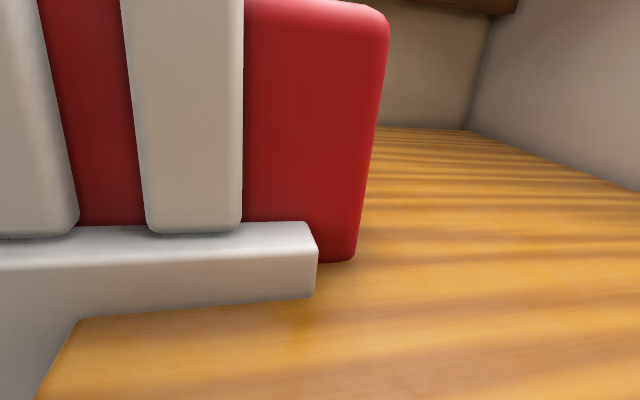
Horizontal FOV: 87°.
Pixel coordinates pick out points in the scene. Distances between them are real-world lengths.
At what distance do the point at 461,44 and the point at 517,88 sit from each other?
18.8 centimetres

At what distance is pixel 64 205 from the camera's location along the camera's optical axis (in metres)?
0.196

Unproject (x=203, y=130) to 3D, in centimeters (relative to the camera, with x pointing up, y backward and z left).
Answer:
(4.0, -19.2, 6.7)

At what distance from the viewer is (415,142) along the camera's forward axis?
73.8cm

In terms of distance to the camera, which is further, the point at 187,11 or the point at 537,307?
the point at 537,307

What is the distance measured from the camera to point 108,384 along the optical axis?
0.538 feet

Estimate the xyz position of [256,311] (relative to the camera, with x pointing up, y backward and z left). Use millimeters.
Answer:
(-73, -219, 41)

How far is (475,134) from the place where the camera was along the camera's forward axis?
2.974 ft

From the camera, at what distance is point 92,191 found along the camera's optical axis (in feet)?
0.689

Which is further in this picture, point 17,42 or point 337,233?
point 337,233

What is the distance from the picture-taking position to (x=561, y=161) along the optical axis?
0.688 m

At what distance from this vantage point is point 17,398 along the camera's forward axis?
0.696ft

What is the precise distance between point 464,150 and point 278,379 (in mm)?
662

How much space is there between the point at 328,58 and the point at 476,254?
0.738 feet

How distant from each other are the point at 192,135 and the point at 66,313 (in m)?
0.128

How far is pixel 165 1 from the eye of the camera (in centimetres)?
16.3

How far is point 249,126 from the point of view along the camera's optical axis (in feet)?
0.712

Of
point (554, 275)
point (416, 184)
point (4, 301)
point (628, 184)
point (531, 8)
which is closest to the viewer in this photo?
point (4, 301)

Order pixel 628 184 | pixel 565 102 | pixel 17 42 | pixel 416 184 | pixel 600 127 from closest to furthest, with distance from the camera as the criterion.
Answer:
pixel 17 42 → pixel 416 184 → pixel 628 184 → pixel 600 127 → pixel 565 102

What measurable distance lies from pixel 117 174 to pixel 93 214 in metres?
0.032

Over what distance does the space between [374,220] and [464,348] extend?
0.559 ft

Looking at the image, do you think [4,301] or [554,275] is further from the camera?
[554,275]

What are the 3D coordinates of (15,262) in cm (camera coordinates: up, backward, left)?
(-3.3, -18.0, 16.3)
